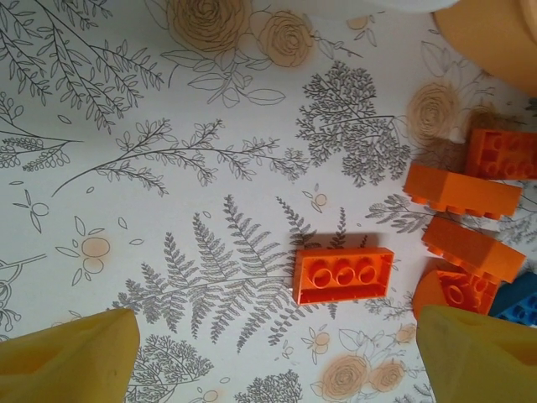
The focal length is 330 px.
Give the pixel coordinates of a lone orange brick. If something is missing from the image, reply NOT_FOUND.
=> (342,275)
